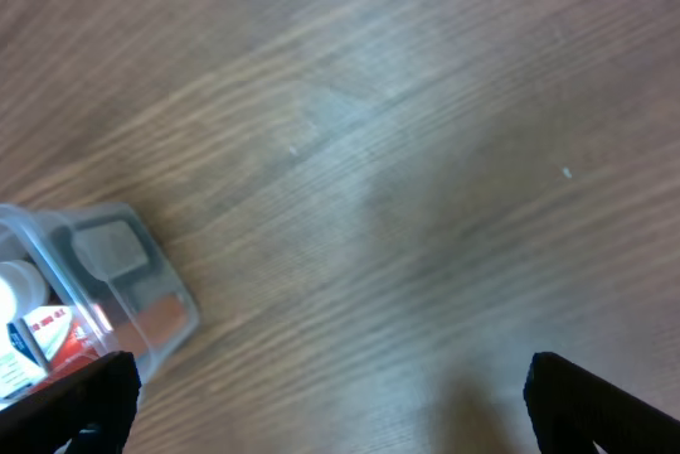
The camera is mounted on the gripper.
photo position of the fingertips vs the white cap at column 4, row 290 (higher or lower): lower
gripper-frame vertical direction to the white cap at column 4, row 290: down
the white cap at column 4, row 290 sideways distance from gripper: 16 centimetres to the left
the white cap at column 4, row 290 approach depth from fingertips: 9 centimetres
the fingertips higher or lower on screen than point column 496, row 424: higher
